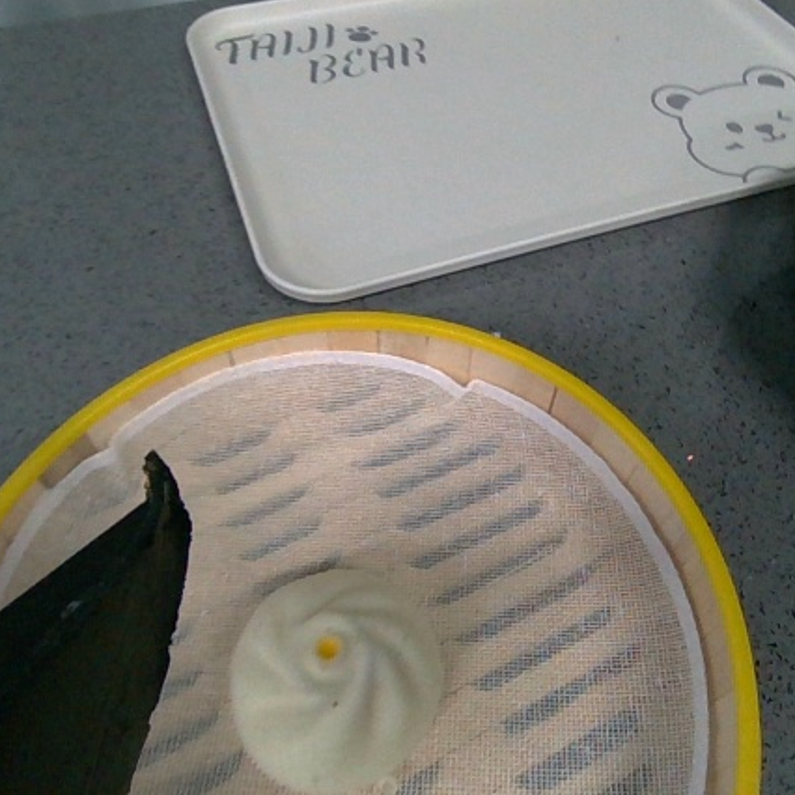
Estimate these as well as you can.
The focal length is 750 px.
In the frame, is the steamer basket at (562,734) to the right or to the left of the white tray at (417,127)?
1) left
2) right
2) right
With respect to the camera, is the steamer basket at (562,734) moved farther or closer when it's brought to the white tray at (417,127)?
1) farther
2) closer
1) farther
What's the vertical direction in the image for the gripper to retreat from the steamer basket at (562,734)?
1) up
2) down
1) up
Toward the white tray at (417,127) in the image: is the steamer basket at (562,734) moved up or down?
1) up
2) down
1) up
